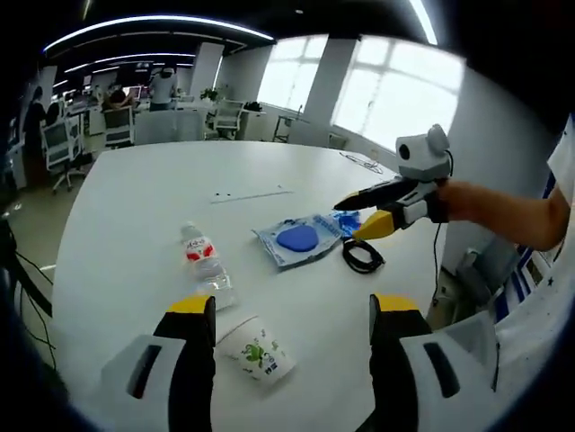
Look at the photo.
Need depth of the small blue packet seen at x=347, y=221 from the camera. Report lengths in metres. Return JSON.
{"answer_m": 0.56}
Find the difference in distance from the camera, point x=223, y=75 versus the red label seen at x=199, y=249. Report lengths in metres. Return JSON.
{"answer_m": 4.49}
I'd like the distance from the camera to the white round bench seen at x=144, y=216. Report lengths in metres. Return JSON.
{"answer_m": 0.35}
